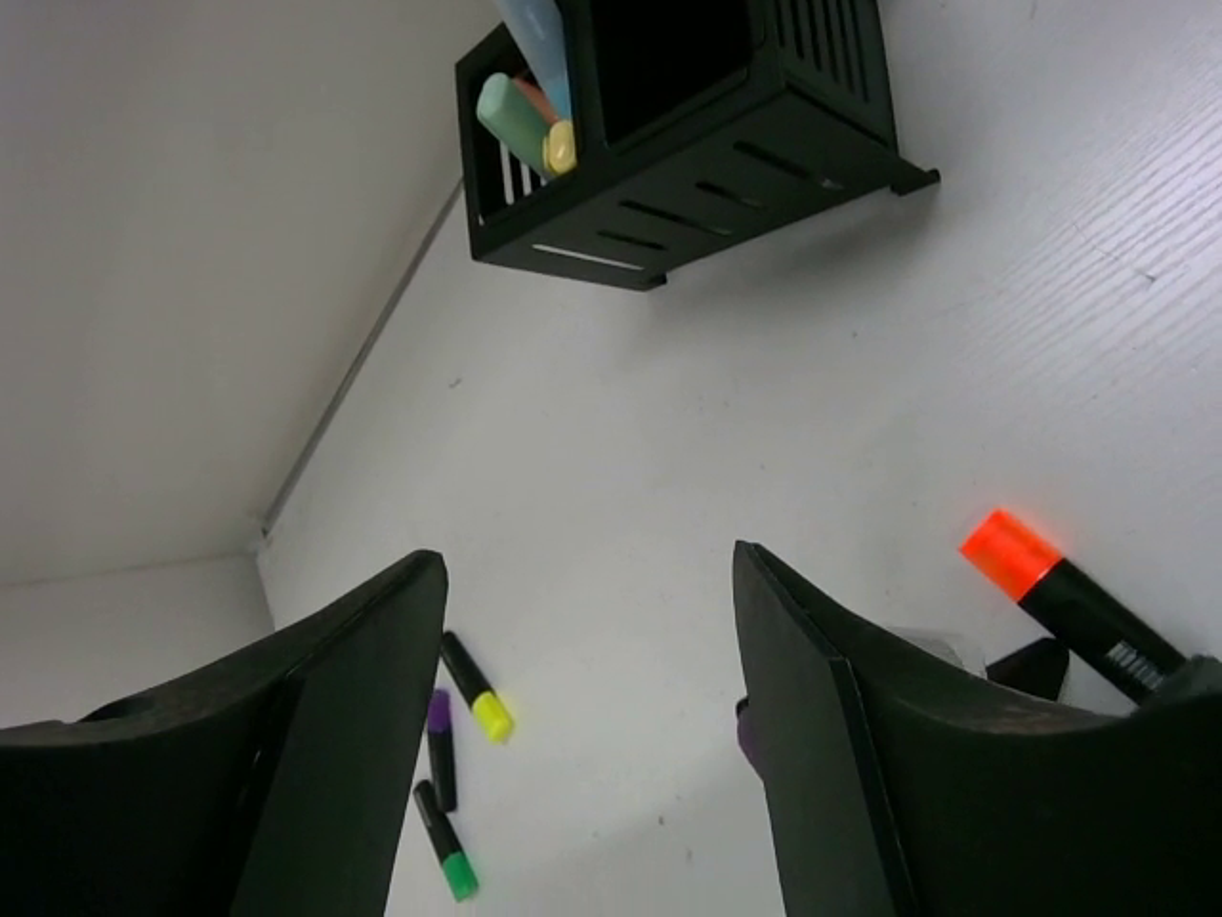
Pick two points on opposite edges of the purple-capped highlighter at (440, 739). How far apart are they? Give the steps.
True size ≈ 10.2 cm
Endpoints: (436, 690), (446, 810)
Size in the image = sqrt((446 - 436)^2 + (810 - 690)^2) = 120 px
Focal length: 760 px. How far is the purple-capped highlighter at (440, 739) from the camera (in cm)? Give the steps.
Depth = focal length * true size / size in the image = 760 * 10.2 / 120 = 64.6 cm
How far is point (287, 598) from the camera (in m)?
0.915
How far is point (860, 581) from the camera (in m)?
0.377
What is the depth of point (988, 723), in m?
0.062
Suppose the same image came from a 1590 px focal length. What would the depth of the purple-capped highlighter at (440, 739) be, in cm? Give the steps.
Depth = focal length * true size / size in the image = 1590 * 10.2 / 120 = 135.1 cm
